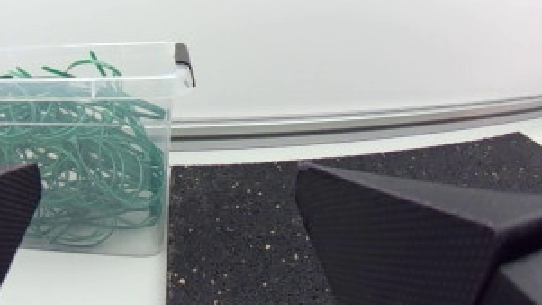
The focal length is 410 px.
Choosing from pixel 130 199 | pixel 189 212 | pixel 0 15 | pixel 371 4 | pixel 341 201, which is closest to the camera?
pixel 341 201

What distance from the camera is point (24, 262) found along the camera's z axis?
0.32 metres

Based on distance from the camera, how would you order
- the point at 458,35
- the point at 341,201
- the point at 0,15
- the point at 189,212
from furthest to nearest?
the point at 458,35 → the point at 0,15 → the point at 189,212 → the point at 341,201

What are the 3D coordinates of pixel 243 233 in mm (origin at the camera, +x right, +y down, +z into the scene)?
(-24, 79, 393)

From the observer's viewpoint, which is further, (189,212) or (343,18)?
(343,18)

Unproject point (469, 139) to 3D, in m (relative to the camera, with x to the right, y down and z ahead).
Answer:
(0.352, -0.005, 0.665)

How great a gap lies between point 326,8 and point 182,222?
0.41 meters

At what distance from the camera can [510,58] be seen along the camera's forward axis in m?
0.75

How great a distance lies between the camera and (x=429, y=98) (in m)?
0.73

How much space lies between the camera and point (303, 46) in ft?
2.08

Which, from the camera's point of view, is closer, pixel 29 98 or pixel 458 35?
pixel 29 98

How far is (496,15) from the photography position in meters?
0.71

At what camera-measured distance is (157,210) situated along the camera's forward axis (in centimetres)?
34.5

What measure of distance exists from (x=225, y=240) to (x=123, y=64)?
228 millimetres

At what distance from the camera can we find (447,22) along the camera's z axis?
68.3 cm

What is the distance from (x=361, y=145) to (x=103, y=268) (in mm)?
438

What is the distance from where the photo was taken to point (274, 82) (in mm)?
648

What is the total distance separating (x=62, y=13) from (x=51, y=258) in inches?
15.18

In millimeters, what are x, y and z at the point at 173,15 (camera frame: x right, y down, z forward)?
(-142, -204, 571)

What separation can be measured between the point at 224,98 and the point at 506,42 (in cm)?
59.9

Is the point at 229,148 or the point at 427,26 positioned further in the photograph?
the point at 427,26

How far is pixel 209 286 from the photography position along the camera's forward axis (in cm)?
32.1

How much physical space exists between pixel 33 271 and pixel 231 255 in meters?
0.18
